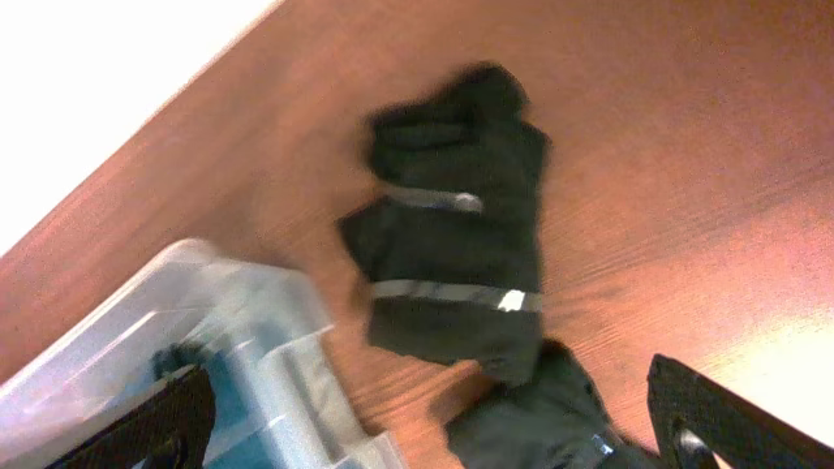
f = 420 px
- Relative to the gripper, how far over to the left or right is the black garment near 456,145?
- 3.0 centimeters right, roughly.
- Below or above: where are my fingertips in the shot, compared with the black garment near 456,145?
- The fingertips appear below the black garment near 456,145 in the shot.
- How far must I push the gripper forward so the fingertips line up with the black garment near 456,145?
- 23.2 centimeters from the fingertips.
